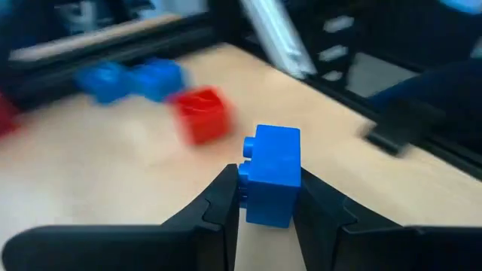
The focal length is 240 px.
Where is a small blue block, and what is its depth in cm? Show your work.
Pixel: (104, 80)
Edges: (85, 91), (128, 71)
Apparent span = √((128 − 85)² + (91 − 71)²) = 47 px
Physical span ≈ 3.8 cm
Distance = focal length × physical span ÷ apparent span = 240 × 3.8 ÷ 47 = 19.4 cm
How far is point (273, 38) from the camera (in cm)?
21.6
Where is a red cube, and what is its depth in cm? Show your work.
Pixel: (201, 108)
Edges: (193, 89), (213, 139)
Apparent span = √((213 − 193)² + (139 − 89)²) = 54 px
Physical span ≈ 3.6 cm
Distance = focal length × physical span ÷ apparent span = 240 × 3.6 ÷ 54 = 16.0 cm
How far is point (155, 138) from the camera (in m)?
0.17
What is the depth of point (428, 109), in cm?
15.3
